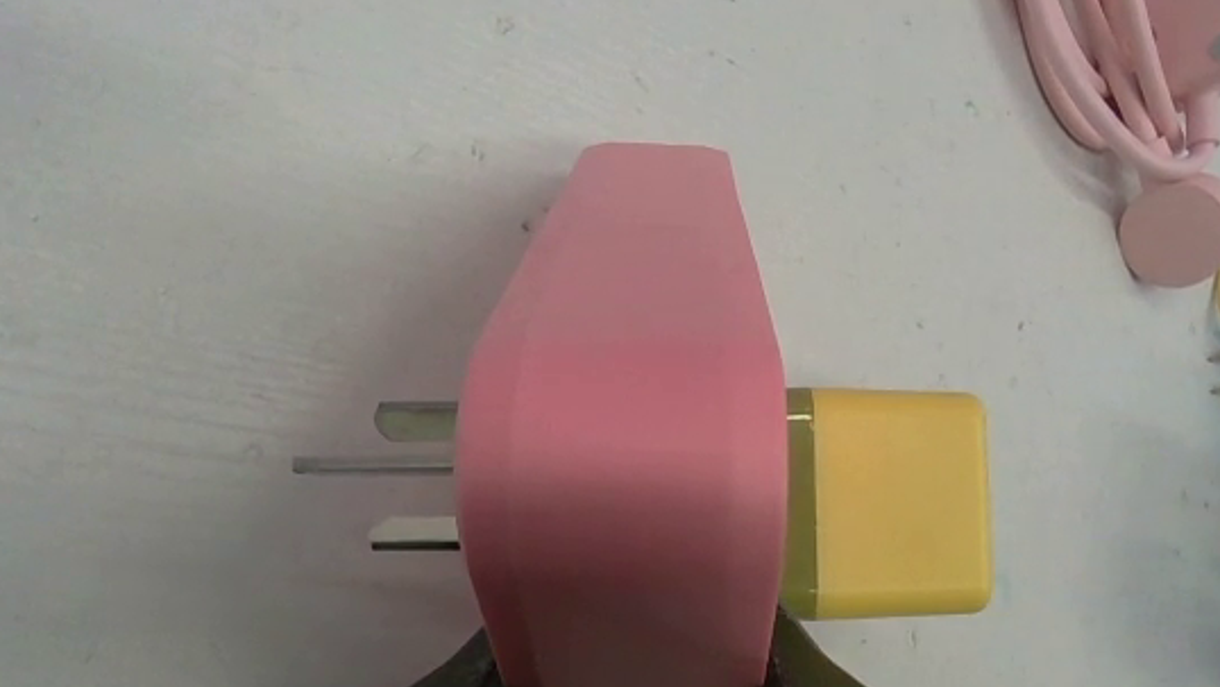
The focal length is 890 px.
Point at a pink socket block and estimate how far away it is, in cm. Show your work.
Location: (624, 431)
Endpoints: (461, 527), (783, 527)
Size in pixels = 783 - 461 = 322 px
Real size ~ 2.9 cm
Distance from the camera = focal length * real size / size in pixels = 890 * 2.9 / 322 = 8.0 cm
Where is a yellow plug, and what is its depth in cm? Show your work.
Location: (885, 465)
Endpoints: (887, 393), (887, 615)
Size in pixels = 615 - 393 = 222 px
Real size ~ 3.9 cm
Distance from the camera = focal length * real size / size in pixels = 890 * 3.9 / 222 = 15.6 cm
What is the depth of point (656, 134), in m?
0.210
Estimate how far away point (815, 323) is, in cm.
23.0
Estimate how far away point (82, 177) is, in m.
0.147
